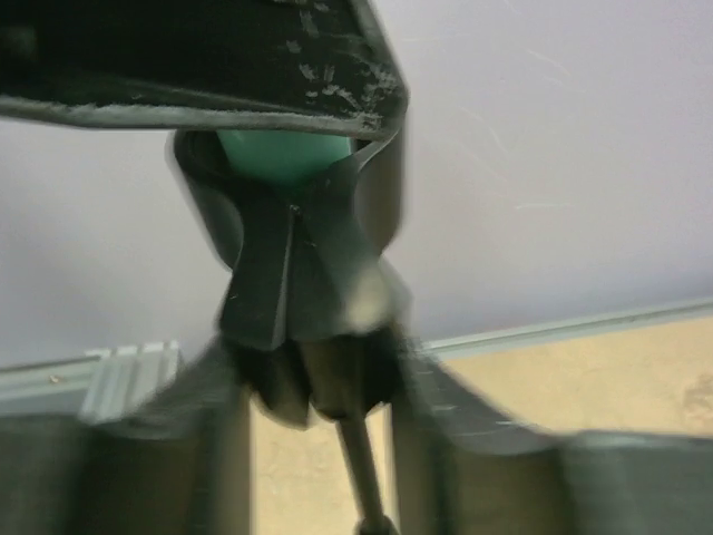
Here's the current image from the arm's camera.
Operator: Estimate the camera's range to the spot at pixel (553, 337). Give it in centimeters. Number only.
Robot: 53.2
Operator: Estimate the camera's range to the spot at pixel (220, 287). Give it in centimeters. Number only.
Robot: 48.8
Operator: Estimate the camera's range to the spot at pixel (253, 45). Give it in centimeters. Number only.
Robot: 8.5
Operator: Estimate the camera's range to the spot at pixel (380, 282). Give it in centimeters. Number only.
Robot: 9.7
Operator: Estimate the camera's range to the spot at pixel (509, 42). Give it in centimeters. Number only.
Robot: 40.0
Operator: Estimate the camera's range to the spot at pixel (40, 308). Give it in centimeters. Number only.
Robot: 46.8
